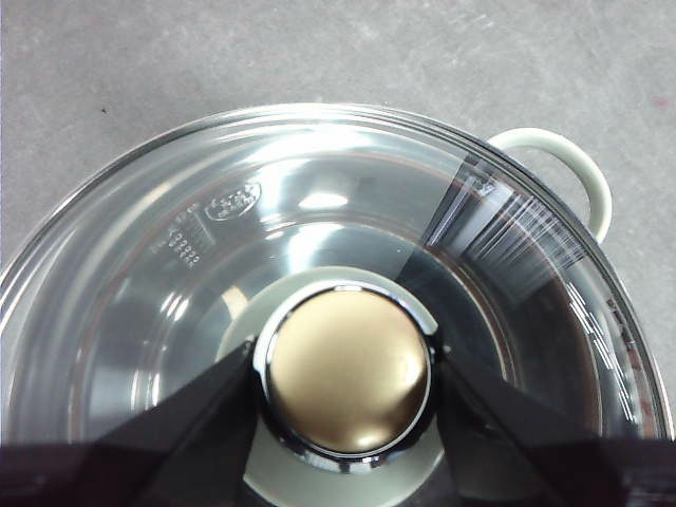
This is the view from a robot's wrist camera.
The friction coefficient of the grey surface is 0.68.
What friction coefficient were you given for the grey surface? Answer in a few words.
0.68
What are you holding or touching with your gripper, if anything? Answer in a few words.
The lid's round gold-topped knob
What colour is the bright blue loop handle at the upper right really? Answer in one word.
Cream
Distance of the spot at <275, 396> from camera < 6 inches?
yes
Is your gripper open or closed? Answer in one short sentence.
It is closed on something between its fingers.
Need to know the nearer one: the spot at <483, 284> or the spot at <491, 70>.
the spot at <483, 284>
Compare the spot at <123, 145> with the knob seen at <346, 371>: which one is closer to the camera?
the knob seen at <346, 371>
